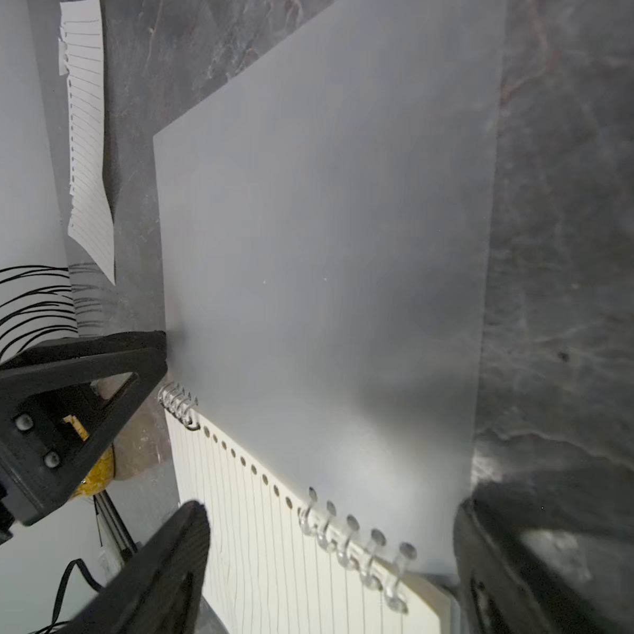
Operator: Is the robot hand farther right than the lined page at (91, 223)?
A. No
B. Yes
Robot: B
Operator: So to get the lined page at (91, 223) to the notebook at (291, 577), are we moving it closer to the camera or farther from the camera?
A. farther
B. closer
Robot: B
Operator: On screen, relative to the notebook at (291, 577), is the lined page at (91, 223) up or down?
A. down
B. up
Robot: B
